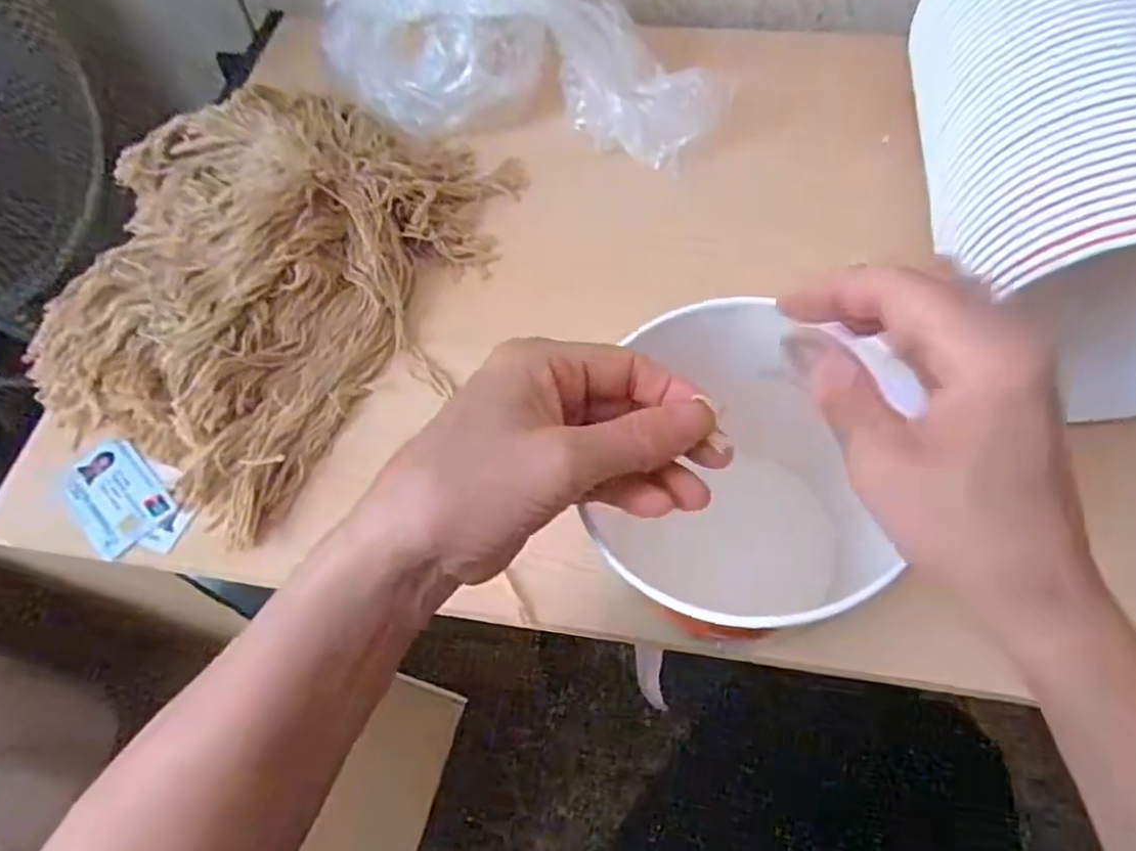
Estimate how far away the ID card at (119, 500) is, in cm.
46.4
